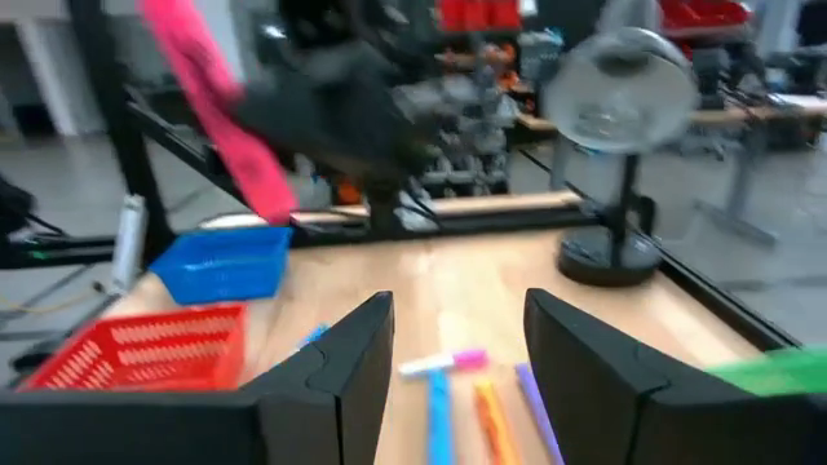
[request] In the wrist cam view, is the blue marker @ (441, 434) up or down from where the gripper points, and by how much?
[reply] Down by 0.197 meters
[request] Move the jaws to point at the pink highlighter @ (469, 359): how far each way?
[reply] Right by 0.040 meters and down by 0.196 meters
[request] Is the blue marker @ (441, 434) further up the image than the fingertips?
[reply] No
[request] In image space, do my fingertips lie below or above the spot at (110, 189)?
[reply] Below
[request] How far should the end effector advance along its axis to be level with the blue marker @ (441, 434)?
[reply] About 0.145 meters
